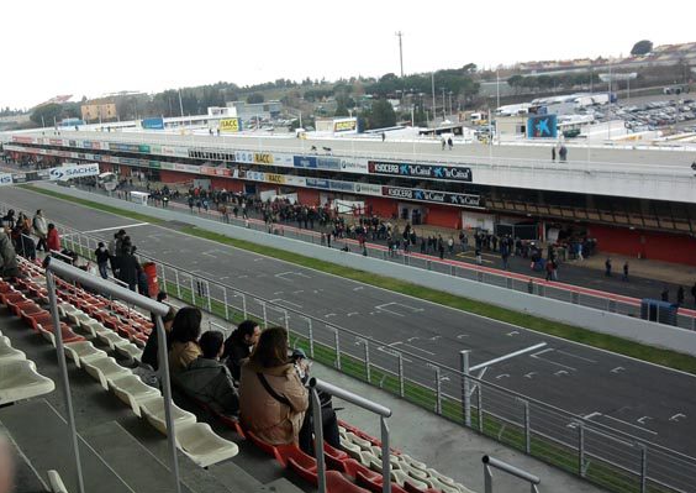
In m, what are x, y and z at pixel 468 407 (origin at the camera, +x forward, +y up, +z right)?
(9.87, -2.20, 1.65)

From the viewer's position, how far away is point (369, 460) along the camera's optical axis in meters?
6.08

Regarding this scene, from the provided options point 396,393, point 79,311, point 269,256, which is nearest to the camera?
point 79,311

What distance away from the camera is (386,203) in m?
41.5

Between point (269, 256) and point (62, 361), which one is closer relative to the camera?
point (62, 361)

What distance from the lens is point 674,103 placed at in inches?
2916

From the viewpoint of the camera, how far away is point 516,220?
33902 millimetres

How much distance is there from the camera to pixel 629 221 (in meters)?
29.1

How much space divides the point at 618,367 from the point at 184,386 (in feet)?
44.1

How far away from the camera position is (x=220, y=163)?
2188 inches

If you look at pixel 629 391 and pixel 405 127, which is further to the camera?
pixel 405 127

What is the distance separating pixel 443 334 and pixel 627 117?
52.2 m

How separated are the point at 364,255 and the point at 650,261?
1162 centimetres

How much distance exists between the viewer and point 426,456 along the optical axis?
8.72 meters

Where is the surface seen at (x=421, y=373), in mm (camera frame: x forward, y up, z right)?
(14470, -2555, 1477)

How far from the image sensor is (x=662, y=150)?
108 feet

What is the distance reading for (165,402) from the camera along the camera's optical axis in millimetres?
3098

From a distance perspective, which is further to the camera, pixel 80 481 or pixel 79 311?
pixel 79 311

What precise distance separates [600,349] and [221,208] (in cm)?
2844

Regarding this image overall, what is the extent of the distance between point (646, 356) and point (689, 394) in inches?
91.4

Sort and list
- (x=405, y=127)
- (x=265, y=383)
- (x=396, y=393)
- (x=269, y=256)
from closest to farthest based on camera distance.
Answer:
(x=265, y=383) < (x=396, y=393) < (x=269, y=256) < (x=405, y=127)

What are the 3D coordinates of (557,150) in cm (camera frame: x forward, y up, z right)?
(3436, 460, 1000)

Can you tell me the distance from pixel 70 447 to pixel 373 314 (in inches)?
689
